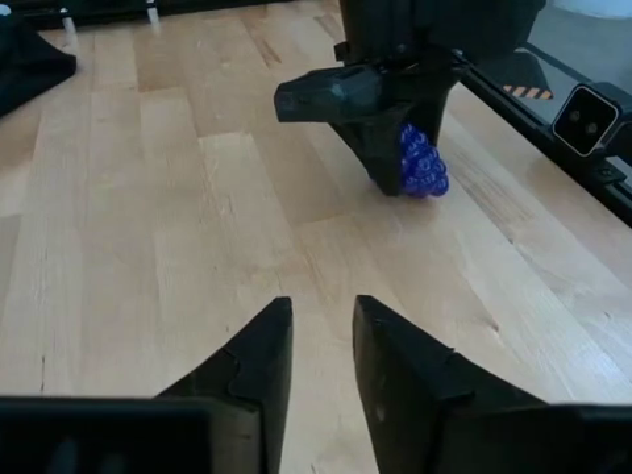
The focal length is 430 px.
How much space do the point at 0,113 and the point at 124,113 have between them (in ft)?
0.387

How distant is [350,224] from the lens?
0.309 meters

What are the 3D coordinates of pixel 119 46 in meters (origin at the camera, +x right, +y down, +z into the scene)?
(-0.241, -0.233, 0.504)

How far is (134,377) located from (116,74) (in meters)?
0.367

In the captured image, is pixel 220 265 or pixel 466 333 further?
pixel 220 265

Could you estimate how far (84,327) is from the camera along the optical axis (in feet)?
0.789

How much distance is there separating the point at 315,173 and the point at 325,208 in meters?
0.043

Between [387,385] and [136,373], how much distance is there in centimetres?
18.7

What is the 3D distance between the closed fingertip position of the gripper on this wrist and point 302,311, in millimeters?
149

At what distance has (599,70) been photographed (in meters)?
2.427

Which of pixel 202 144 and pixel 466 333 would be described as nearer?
pixel 466 333

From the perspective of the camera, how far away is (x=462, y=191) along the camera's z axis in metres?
0.339

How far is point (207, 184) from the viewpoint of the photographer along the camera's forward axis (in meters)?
0.333

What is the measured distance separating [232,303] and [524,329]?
173mm

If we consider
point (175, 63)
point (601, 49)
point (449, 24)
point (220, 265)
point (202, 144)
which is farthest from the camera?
point (601, 49)

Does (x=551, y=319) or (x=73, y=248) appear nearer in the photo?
(x=551, y=319)

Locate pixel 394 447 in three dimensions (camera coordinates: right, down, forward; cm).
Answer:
(1.4, 3.7, 7.6)

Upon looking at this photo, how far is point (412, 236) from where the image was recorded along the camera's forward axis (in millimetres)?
304

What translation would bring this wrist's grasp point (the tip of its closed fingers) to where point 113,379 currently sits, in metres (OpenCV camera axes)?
(-0.111, 0.057, 0.110)

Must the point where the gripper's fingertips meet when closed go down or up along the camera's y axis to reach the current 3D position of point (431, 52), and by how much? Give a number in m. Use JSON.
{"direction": "up", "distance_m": 0.131}

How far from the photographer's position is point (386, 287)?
0.271m

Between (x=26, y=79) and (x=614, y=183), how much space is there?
21.41 inches

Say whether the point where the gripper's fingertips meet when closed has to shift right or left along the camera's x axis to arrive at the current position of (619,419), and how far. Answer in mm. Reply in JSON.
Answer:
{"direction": "right", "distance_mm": 23}

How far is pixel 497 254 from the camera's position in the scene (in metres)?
0.295

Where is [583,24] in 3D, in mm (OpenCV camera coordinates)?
(1726, -1376, 2875)

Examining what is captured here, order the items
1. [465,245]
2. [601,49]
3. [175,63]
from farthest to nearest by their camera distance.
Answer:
1. [601,49]
2. [175,63]
3. [465,245]

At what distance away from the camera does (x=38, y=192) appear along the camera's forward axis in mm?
319
